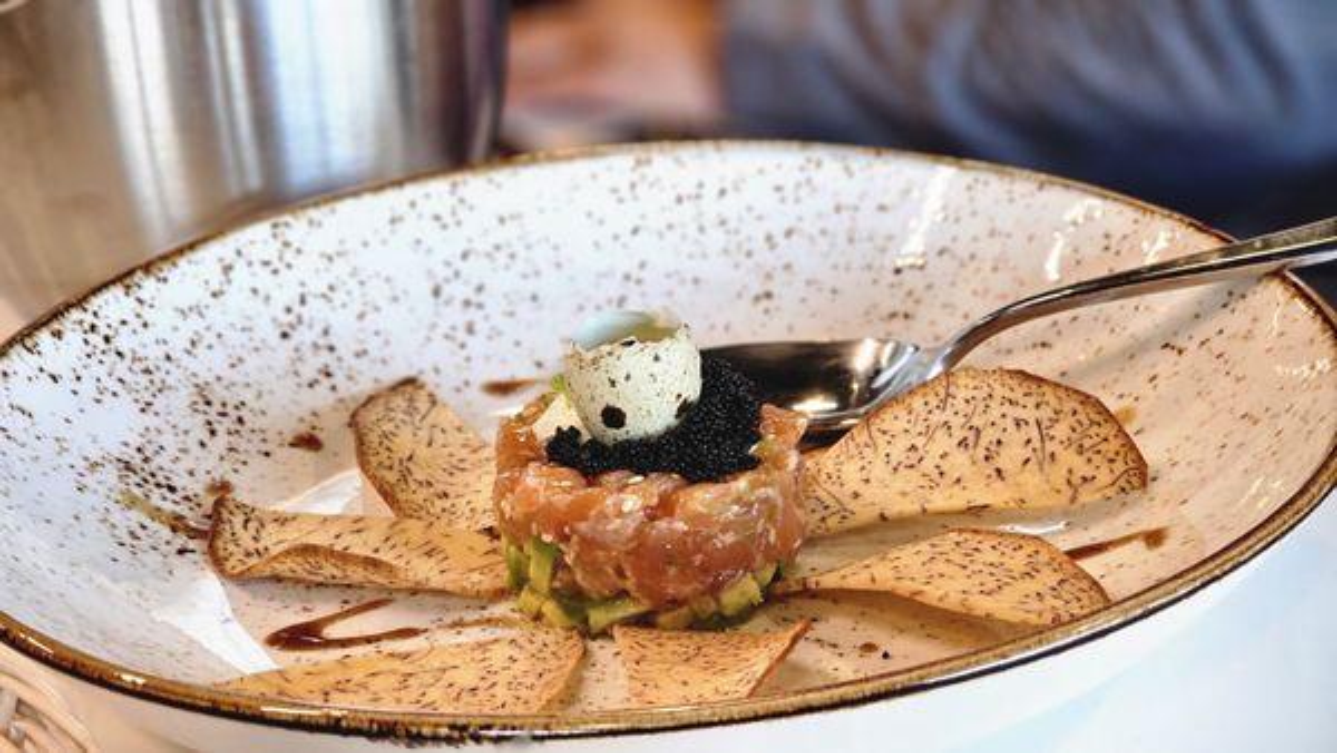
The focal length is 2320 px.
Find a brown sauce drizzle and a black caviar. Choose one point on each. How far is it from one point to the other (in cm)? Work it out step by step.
Brown sauce drizzle: at (321, 624), depth ≈ 45.6 cm
Black caviar: at (685, 442), depth ≈ 44.7 cm
Difference across the image ≈ 8.0 cm
Depth difference = 45.6 - 44.7 = 0.9 cm
Distance = √(difference across the image² + depth difference²) = √(8.0² + 0.9²) = 8.1 cm
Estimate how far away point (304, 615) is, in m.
0.458
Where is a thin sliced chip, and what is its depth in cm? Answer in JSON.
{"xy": [437, 678], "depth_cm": 40.4}
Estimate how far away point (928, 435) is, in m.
0.473
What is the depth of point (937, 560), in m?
0.429
